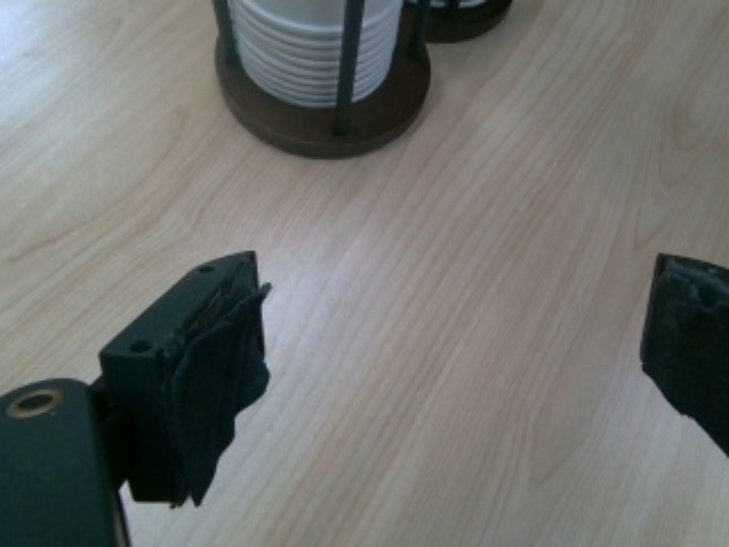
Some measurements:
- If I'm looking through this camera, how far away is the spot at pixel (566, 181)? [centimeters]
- Somewhere near 24.9 centimeters.
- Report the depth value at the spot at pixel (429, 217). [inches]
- Maybe 9.2 inches.
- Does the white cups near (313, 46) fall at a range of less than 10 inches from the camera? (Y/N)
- Y
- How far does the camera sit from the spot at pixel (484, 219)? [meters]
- Estimated at 0.235 meters.
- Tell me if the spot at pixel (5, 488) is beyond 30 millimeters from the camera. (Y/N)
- Y
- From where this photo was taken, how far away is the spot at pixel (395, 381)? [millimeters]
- The spot at pixel (395, 381) sits about 202 millimeters away.
